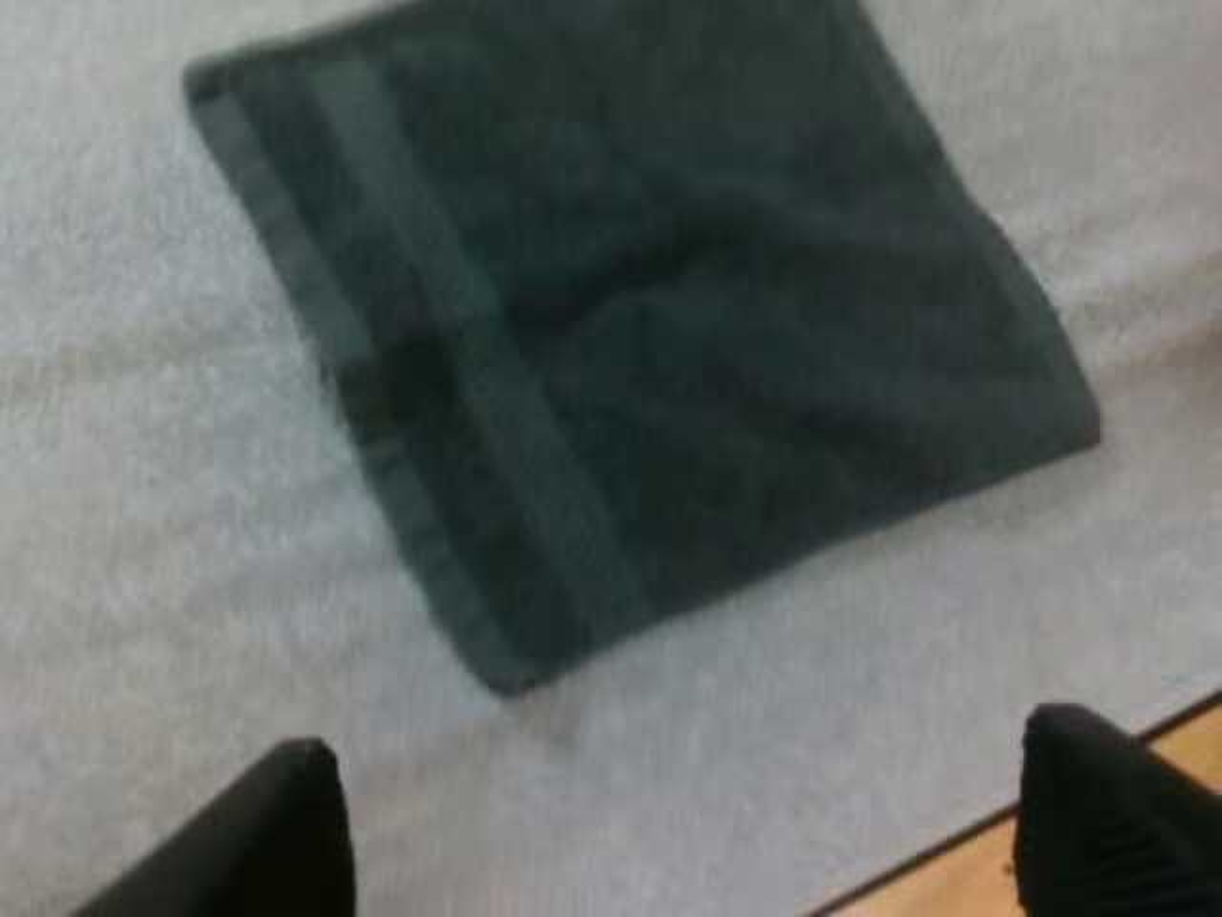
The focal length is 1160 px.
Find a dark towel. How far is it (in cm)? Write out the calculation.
Pixel: (663, 306)
Opposite edges: (338, 387), (933, 132)
Apparent size = √((933 − 338)² + (387 − 132)²) = 647 px
True size ≈ 27.9 cm
Depth = focal length × true size ÷ apparent size = 1160 × 27.9 ÷ 647 = 50.0 cm
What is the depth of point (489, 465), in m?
0.435
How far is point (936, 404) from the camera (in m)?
0.475
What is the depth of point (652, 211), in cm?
47.7
